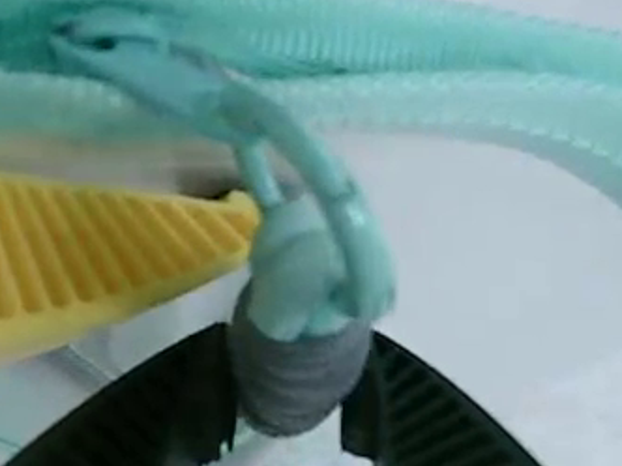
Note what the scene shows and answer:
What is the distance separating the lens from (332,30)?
10.9cm

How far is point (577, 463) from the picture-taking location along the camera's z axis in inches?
13.23

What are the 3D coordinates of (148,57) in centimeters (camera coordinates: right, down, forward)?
(-2.0, -2.2, 10.4)

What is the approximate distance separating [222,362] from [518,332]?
24.0 cm

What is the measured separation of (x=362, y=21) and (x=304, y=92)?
0.039ft

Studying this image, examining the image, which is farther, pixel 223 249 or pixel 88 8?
pixel 223 249

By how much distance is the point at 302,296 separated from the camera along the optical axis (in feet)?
0.360

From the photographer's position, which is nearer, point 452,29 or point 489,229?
point 452,29

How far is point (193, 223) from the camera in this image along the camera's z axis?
139 millimetres

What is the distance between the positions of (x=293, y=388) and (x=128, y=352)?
18.0cm

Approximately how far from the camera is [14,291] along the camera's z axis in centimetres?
11.3

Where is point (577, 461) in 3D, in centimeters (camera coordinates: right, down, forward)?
(10.5, 9.0, 33.6)

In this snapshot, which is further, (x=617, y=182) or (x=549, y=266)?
(x=549, y=266)

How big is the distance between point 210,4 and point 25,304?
0.154 ft

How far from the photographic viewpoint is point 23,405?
0.273 m

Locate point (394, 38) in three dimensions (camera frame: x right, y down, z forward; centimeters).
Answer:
(1.1, -2.5, 11.0)

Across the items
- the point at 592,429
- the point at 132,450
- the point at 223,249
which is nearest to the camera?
the point at 132,450

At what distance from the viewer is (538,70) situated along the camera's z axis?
0.113m

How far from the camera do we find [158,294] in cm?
13.0

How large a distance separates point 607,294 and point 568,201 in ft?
0.143

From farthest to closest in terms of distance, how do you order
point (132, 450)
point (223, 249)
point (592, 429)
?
point (592, 429) > point (223, 249) > point (132, 450)

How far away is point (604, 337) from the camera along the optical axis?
35.8cm

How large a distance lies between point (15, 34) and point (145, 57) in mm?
19
